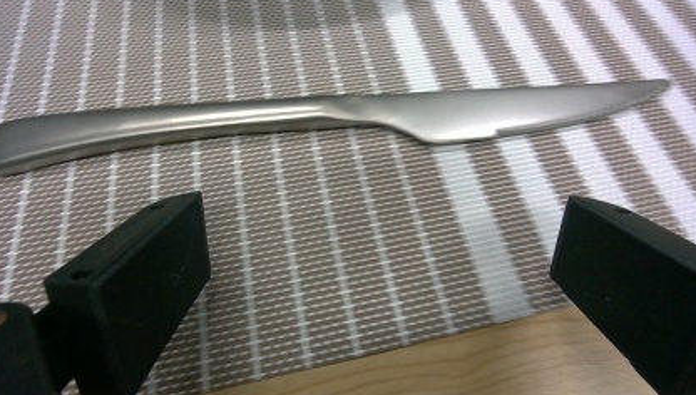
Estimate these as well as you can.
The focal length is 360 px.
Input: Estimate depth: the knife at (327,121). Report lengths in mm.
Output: 119 mm
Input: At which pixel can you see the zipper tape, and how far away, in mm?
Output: Not found
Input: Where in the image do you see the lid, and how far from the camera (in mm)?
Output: Not in the image
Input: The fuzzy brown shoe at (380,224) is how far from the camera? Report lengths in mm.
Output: Not visible
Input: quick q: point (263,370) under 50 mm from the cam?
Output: No
